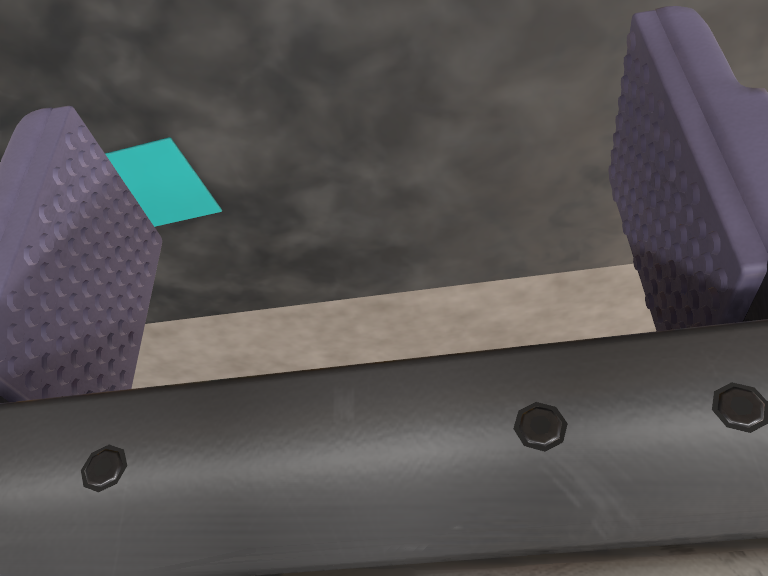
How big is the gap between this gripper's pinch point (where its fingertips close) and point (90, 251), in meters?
0.052

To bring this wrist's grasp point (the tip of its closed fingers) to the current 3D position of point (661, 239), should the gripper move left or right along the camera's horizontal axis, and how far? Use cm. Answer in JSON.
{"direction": "right", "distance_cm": 4.7}

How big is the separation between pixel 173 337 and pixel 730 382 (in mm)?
2351

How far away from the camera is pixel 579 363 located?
0.066 metres

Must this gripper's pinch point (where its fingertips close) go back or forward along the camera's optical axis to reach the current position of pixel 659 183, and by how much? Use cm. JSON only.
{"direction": "back", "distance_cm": 2.5}

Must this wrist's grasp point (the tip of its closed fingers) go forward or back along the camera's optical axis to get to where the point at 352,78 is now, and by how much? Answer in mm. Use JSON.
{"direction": "forward", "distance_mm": 257}

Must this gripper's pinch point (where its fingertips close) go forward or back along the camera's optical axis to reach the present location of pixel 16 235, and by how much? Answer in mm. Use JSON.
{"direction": "back", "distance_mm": 27}

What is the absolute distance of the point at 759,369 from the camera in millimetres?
63

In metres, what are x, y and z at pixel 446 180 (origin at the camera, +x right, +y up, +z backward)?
(0.042, 0.072, -0.454)

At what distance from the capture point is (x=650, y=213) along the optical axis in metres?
0.110

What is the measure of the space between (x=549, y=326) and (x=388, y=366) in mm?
2309

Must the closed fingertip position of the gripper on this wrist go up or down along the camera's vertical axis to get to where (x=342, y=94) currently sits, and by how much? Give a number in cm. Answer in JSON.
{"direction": "up", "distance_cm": 8.5}

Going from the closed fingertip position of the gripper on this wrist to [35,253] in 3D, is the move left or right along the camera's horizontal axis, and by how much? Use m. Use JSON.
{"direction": "left", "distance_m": 0.048}

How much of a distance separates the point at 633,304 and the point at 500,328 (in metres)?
0.436

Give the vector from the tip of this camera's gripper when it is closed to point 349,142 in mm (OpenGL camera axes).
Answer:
(-17, 64, -296)

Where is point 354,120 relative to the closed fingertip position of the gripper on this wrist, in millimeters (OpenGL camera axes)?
(-13, 74, -282)

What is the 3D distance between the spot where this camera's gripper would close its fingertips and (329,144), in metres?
0.305

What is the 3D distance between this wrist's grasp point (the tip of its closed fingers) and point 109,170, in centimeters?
4.7

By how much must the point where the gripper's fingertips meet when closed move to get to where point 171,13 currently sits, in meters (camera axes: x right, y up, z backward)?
(-0.105, 0.114, -0.221)

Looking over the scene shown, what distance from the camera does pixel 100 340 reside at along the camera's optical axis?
0.119m
